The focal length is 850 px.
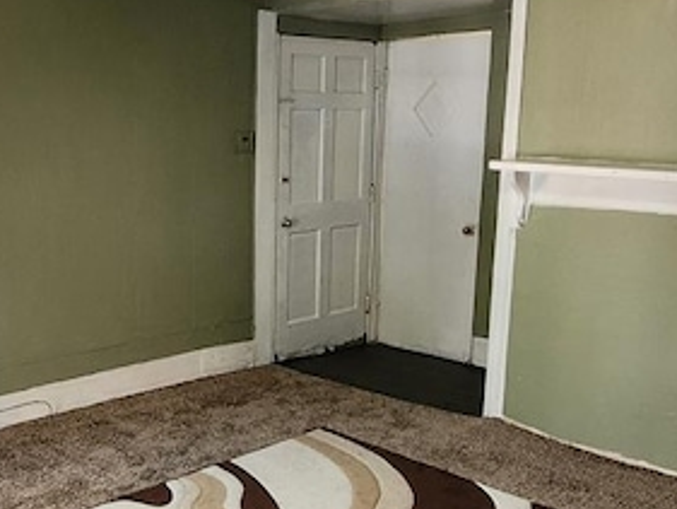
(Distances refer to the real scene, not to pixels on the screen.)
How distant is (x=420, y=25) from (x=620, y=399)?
9.28ft

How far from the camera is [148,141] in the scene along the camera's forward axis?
469cm

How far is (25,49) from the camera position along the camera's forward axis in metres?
4.11

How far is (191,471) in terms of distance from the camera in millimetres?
3709

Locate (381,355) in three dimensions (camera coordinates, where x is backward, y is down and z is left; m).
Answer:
(-5.79, 0.69, -0.28)

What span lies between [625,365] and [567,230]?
2.16 ft

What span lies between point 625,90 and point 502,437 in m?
1.67

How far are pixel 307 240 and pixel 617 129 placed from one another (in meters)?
2.23

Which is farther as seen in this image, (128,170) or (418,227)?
(418,227)

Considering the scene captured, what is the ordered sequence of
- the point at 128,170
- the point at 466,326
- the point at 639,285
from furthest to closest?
the point at 466,326 > the point at 128,170 > the point at 639,285

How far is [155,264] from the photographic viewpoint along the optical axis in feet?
15.8

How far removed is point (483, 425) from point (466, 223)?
1596 mm

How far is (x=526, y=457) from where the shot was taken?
13.1 feet

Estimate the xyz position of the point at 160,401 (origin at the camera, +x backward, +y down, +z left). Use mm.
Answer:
(-4635, 819, 996)

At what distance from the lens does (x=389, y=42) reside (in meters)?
5.89

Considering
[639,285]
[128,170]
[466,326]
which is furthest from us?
[466,326]

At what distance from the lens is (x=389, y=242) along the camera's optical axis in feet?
19.7

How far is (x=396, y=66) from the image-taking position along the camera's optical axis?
5879mm

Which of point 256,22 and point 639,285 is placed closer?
point 639,285

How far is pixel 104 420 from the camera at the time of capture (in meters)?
4.30

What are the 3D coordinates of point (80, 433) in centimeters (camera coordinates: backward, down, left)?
(-412, 89, 129)

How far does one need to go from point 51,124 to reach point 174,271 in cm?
113
